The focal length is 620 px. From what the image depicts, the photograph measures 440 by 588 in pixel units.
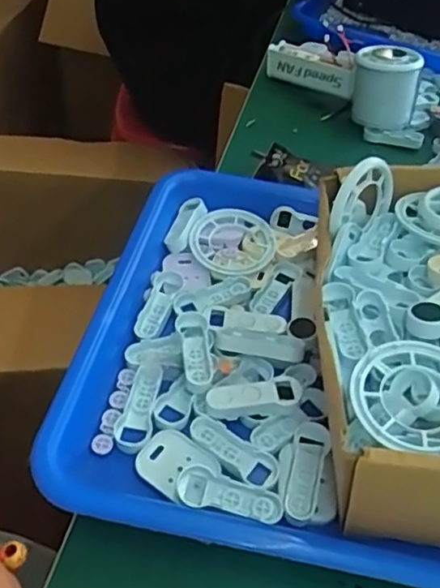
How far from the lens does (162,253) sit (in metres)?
0.416

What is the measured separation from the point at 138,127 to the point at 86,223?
7.86 inches

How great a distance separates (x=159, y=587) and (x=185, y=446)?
0.212 ft

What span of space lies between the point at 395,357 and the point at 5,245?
0.706 metres

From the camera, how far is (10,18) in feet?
4.169

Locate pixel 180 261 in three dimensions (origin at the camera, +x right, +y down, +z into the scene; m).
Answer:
(-0.026, -0.022, 0.413)

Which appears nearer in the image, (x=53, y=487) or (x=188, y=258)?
(x=53, y=487)

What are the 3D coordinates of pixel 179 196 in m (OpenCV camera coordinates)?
(-0.029, -0.069, 0.439)

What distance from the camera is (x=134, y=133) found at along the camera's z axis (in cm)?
97.2

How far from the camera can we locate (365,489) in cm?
26.0

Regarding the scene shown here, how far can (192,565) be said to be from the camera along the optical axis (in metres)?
0.292

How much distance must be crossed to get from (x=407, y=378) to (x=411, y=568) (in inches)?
3.03

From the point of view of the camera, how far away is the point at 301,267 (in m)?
0.411

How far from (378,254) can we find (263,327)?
0.260 ft

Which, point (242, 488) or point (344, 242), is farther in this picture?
point (344, 242)

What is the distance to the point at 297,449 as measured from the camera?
0.323 meters

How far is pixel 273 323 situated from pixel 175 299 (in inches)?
2.44

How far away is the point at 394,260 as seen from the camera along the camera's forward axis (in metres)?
0.339

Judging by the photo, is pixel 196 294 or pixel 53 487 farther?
pixel 196 294

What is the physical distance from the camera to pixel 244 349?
353 millimetres

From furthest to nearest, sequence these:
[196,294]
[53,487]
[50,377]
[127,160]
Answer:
[127,160], [50,377], [196,294], [53,487]

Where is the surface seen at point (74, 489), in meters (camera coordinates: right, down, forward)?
(-0.064, 0.086, 0.283)

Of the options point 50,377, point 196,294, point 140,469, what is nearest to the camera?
point 140,469
